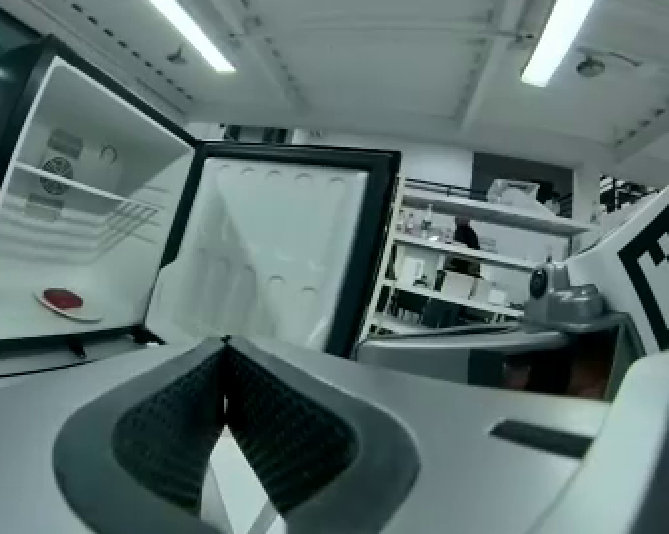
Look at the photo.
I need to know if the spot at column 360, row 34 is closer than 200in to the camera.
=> Yes.
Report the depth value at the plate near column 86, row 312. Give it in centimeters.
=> 47.6cm.
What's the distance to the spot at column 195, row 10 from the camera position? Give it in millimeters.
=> 1828mm.
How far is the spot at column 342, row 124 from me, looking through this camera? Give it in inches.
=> 139.6in.
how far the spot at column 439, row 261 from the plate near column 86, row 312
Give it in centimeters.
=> 267.1cm.
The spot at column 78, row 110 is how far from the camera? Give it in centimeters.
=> 36.1cm.
